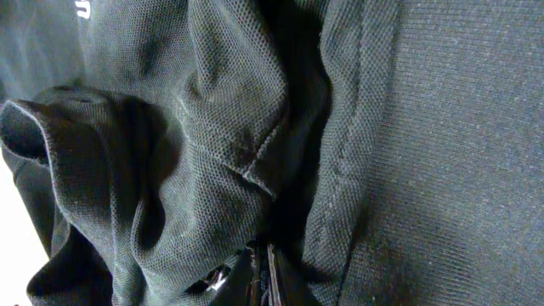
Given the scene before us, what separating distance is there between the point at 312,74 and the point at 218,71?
3.0 cm

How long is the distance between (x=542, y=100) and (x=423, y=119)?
0.080 feet

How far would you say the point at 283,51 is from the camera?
89 millimetres

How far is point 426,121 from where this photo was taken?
0.250ft

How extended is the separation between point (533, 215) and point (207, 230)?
86mm

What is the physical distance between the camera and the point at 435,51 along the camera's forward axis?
73 millimetres

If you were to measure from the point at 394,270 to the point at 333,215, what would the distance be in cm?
2.6

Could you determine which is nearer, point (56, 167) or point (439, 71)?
point (439, 71)

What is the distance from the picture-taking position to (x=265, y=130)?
82 millimetres

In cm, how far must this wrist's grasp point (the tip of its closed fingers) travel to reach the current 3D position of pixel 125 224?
5.6

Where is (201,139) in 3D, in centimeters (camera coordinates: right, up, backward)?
(-2.0, 0.4, -8.1)

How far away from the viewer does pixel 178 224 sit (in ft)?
0.30

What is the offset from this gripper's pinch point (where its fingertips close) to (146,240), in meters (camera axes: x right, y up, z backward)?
(-0.045, 0.003, -0.006)

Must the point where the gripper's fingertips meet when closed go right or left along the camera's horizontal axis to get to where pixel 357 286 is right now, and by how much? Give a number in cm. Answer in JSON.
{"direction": "right", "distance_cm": 2.8}

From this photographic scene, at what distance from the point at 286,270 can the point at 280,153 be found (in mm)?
34

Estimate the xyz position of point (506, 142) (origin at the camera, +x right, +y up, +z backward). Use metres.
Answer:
(0.060, 0.002, -0.069)

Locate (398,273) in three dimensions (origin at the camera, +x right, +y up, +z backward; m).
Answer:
(0.040, -0.038, -0.085)

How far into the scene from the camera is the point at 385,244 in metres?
0.09

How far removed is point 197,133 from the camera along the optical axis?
8.2 cm

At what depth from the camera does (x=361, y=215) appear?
85 mm

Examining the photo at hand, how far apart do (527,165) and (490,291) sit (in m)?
0.04

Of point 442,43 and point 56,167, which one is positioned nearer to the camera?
point 442,43

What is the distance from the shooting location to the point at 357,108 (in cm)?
8.0
